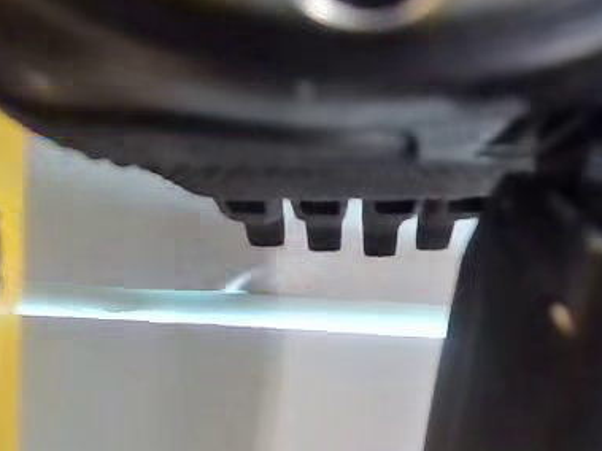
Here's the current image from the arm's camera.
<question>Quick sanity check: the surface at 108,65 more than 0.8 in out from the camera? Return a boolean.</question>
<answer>True</answer>
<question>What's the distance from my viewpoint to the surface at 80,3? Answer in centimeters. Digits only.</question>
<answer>4.7</answer>
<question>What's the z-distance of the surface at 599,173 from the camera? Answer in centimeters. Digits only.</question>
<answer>4.2</answer>
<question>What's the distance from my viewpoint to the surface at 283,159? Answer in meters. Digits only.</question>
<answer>0.061</answer>
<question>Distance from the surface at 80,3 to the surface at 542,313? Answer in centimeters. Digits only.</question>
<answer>5.0</answer>
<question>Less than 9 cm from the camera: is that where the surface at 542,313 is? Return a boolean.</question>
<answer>True</answer>
